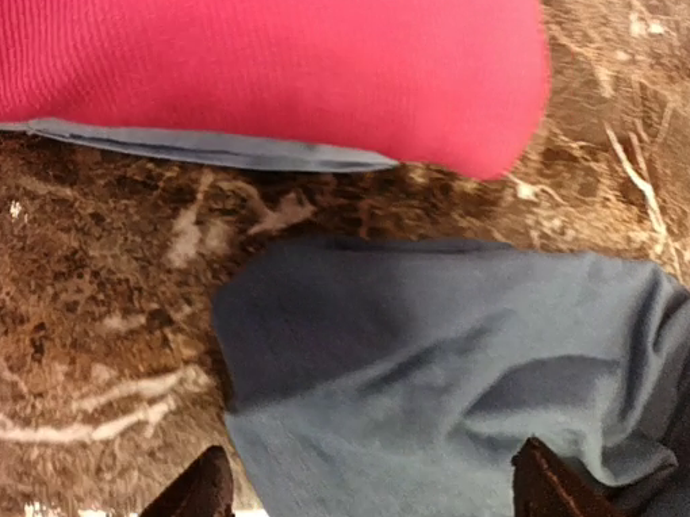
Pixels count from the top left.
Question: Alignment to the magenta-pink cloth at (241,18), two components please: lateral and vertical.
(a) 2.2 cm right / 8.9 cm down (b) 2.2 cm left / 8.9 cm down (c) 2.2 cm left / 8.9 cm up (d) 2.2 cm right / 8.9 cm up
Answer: c

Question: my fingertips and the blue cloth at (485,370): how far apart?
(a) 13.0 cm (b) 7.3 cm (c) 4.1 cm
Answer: b

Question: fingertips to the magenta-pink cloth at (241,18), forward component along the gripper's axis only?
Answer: 1.3 cm

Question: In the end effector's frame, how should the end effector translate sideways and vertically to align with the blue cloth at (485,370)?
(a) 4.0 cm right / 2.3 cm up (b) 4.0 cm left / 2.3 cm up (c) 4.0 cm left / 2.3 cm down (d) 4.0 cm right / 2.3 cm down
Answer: d

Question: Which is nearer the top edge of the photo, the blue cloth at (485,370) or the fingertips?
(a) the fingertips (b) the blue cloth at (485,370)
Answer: b

